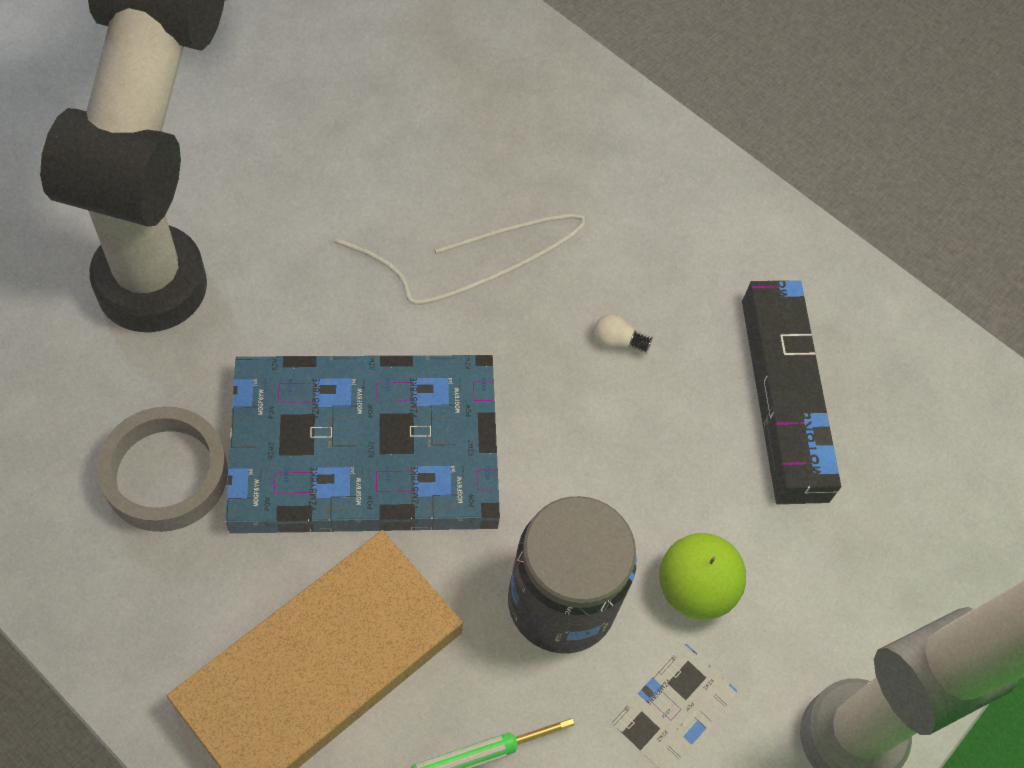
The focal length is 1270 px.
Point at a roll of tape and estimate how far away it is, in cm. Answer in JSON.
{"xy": [146, 428], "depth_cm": 101.5}
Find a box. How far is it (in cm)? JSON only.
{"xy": [317, 661], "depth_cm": 92.2}
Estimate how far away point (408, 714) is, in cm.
93.8
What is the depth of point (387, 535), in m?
0.971
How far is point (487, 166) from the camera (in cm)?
117.6
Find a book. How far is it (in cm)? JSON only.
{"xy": [362, 444], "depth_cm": 100.9}
